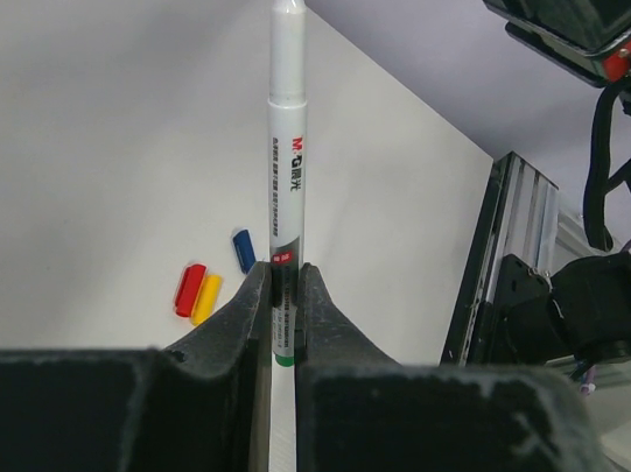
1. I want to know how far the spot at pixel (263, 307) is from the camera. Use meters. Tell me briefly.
The depth is 0.118 meters.
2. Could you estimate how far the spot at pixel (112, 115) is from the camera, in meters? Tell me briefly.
About 0.382 meters from the camera.
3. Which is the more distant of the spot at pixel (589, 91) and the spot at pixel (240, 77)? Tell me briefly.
The spot at pixel (589, 91), it's more distant.
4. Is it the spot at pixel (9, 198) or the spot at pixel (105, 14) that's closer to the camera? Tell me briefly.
The spot at pixel (9, 198) is the nearer one.
